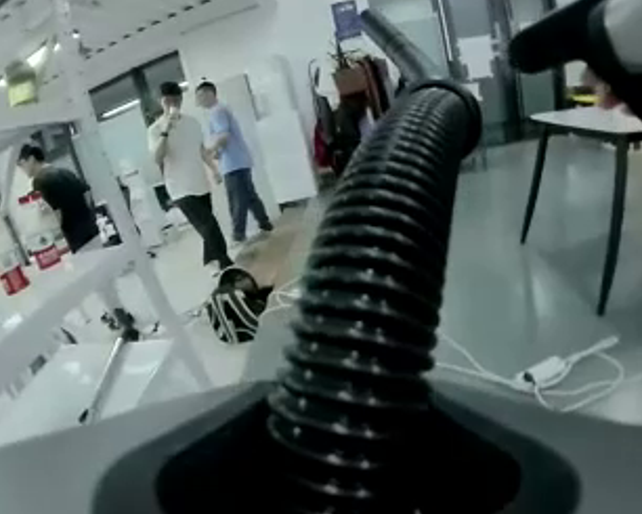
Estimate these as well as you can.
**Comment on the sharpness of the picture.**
somewhat soft and blurry

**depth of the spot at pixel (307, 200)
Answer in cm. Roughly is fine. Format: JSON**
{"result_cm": 374}

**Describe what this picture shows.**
A black ribbed hose rises in front of the camera in a bright indoor room, with three people in the background, a table on the right and cables on the floor.

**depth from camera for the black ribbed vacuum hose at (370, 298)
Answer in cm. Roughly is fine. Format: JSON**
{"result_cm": 8}

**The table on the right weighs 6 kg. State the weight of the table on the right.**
The table on the right weighs 6 kg.

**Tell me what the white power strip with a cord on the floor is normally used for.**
supplying power to electrical devices

